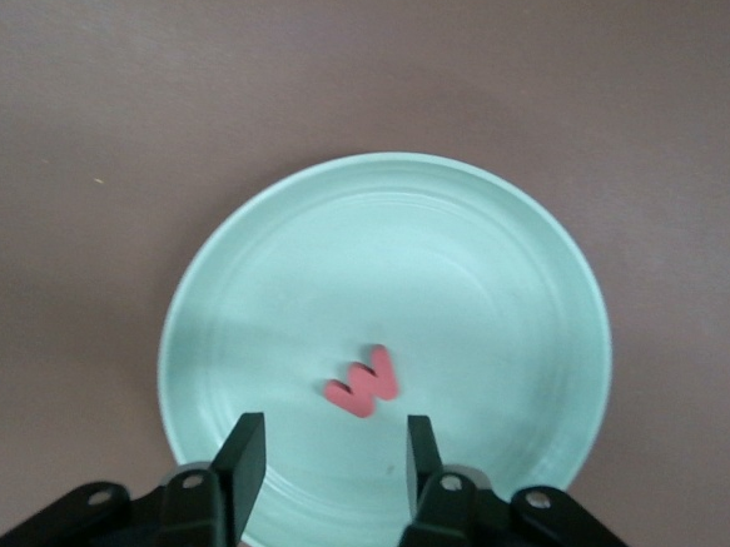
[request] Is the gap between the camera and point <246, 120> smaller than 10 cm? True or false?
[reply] false
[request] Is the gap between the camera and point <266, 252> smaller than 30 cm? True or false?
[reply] true
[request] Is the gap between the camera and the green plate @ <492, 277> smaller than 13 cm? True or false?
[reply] false
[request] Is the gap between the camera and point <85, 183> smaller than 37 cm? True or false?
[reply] true
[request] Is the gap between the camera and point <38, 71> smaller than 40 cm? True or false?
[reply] true
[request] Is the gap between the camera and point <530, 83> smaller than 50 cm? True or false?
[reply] true
